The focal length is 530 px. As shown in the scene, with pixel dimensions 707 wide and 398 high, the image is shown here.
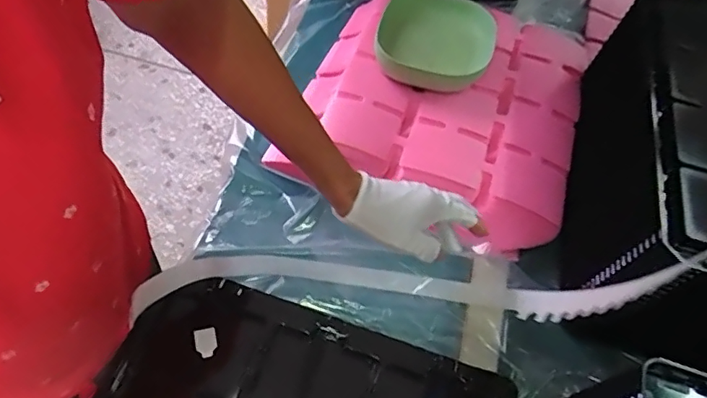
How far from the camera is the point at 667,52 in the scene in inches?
23.86

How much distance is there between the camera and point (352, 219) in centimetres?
47.0

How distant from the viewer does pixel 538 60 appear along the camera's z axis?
746mm

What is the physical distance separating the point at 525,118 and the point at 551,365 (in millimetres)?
304

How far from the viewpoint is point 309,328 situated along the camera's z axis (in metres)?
0.471

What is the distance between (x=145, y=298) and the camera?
46.7 centimetres

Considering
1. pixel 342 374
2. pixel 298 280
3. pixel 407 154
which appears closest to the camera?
pixel 342 374

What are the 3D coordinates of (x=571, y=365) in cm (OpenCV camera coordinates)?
(22.2, 17.2, 55.1)

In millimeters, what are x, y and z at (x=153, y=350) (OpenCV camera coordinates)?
(-177, 135, 446)

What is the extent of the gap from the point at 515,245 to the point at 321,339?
0.854ft

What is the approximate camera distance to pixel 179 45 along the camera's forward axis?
42.5cm

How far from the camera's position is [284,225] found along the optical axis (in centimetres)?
59.8

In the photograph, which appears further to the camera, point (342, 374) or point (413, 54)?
point (413, 54)

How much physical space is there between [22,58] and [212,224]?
37.9cm

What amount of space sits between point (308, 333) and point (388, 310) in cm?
11.7

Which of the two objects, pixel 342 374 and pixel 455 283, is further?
pixel 455 283

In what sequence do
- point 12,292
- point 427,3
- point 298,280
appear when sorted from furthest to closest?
1. point 427,3
2. point 298,280
3. point 12,292

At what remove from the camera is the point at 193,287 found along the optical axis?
47.5cm

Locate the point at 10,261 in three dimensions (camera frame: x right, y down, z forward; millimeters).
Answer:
(-179, 33, 260)

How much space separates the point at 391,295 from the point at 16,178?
397 millimetres

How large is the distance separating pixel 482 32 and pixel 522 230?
0.253m

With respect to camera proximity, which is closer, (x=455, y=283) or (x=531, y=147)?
(x=455, y=283)

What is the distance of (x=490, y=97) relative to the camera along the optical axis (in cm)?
70.2
